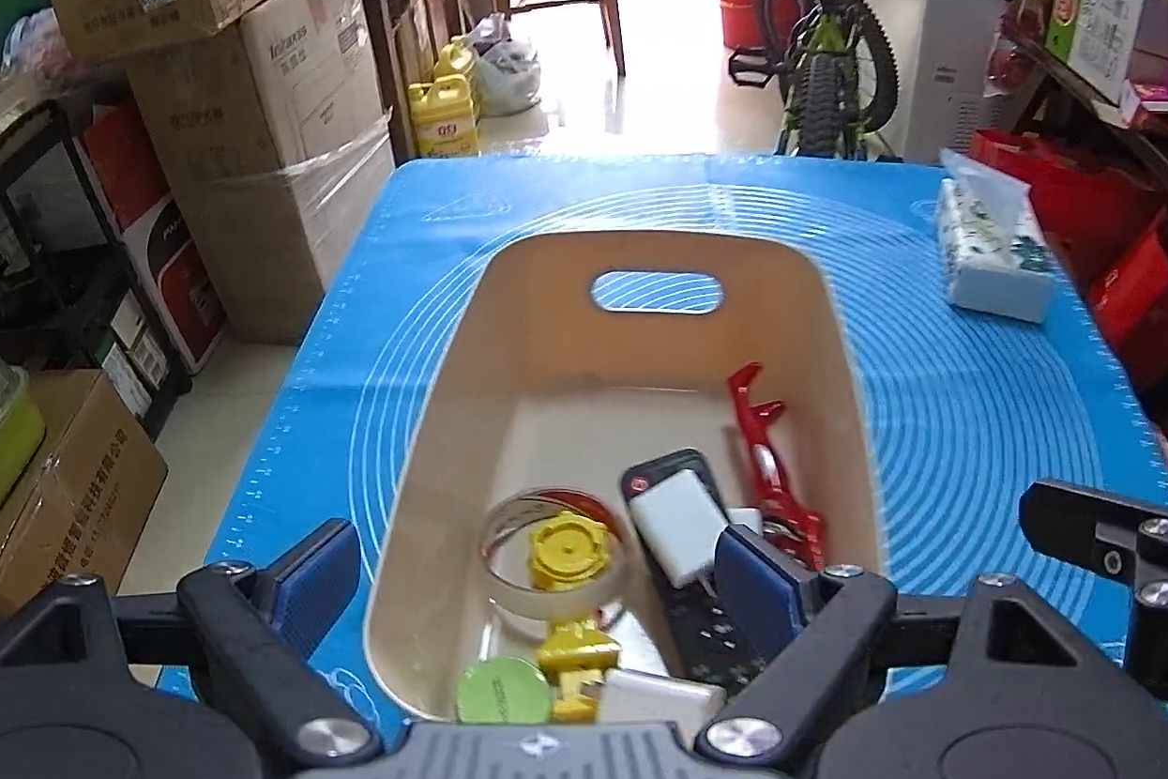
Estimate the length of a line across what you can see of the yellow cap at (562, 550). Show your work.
Actual size ~ 4.1 cm
Opposite edges: (530, 553), (608, 548)
Size in pixels = sqrt((608 - 530)**2 + (553 - 548)**2) = 78 px
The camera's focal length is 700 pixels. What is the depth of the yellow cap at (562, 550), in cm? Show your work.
Distance = focal length * actual size / size in pixels = 700 * 4.1 / 78 = 36.8 cm
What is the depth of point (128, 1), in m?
0.698
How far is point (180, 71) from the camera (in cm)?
85.7
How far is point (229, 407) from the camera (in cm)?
113.7
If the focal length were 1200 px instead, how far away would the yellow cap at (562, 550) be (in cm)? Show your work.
Distance = focal length * actual size / size in pixels = 1200 * 4.1 / 78 = 63.1 cm
